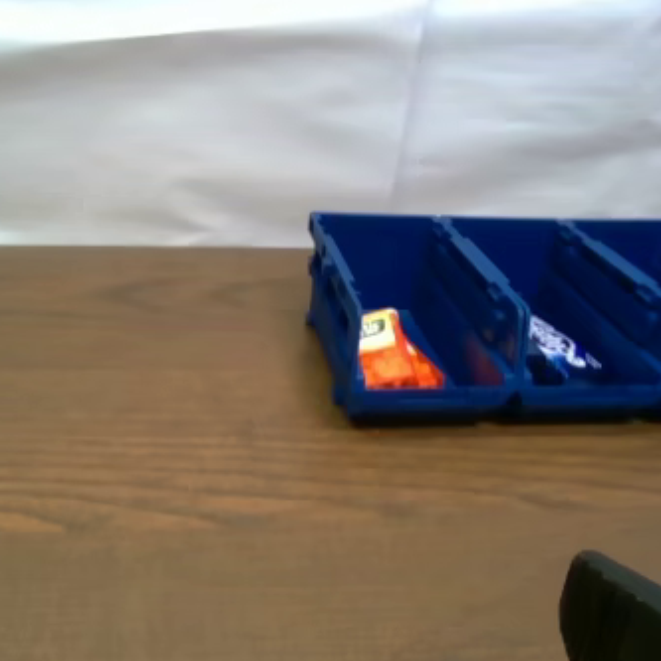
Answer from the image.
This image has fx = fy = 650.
The tray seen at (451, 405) lies roughly 30.3 centimetres from the fingertips.
